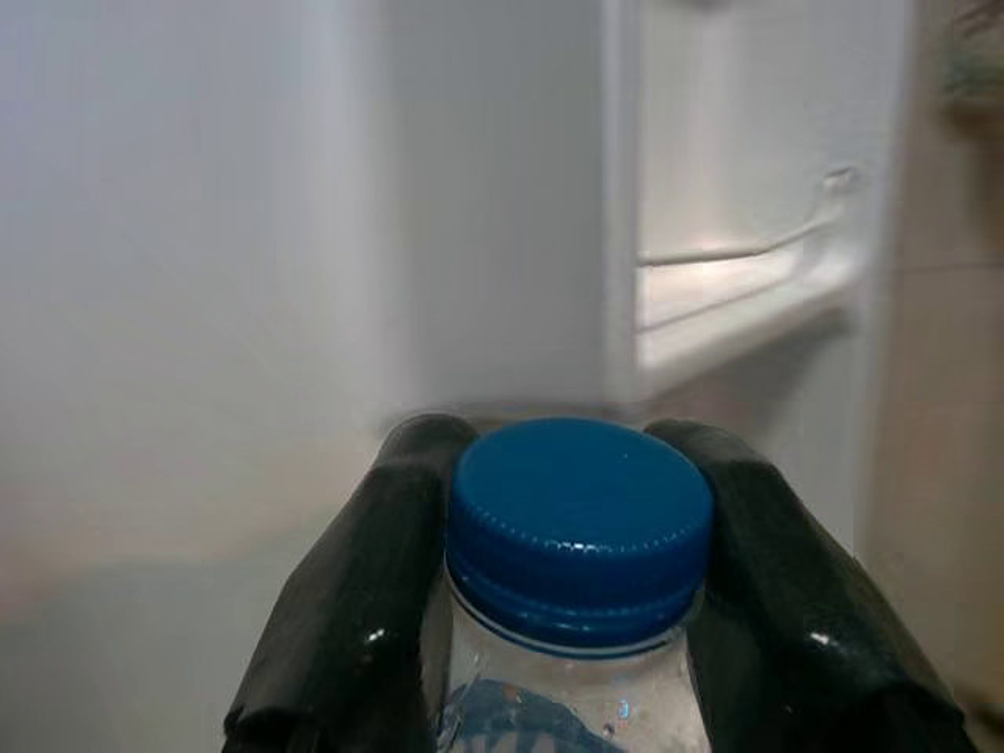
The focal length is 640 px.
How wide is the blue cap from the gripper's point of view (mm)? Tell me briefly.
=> To fit around the blue cap, the fingers should spread 27 millimetres.
